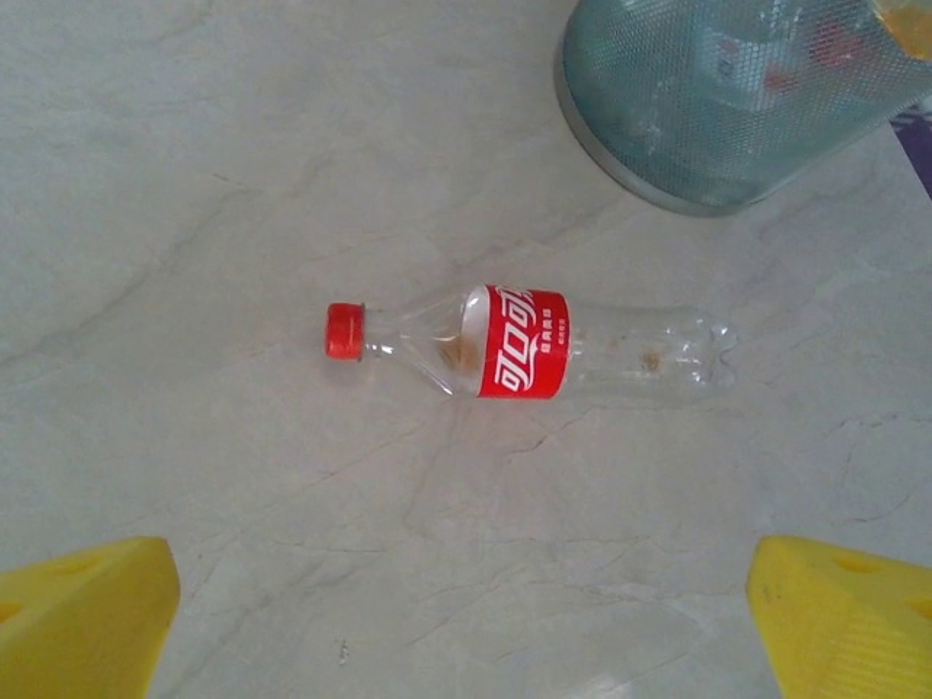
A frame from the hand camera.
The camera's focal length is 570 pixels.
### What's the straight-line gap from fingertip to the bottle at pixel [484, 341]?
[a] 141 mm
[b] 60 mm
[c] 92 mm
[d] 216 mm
d

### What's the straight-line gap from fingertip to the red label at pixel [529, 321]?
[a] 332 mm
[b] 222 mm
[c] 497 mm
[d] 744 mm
b

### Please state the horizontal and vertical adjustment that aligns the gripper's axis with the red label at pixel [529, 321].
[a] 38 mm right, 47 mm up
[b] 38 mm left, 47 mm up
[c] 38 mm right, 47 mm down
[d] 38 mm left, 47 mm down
c

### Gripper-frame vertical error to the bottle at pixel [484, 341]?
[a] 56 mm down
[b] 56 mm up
a

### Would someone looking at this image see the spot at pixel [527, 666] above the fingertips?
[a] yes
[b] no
b

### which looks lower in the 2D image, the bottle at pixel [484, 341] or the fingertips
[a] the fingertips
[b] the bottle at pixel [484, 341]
a

